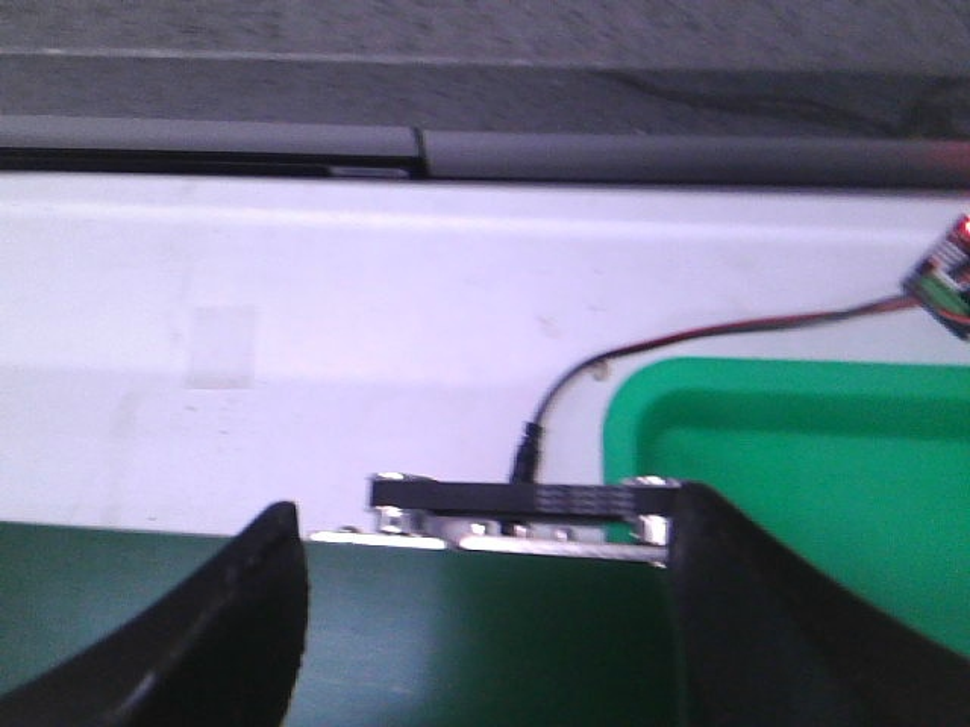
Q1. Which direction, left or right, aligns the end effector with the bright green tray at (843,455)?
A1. right

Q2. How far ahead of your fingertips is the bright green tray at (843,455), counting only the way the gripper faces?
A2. Something like 17 centimetres.

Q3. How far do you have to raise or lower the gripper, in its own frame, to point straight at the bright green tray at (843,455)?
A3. Move the gripper 8 centimetres down.

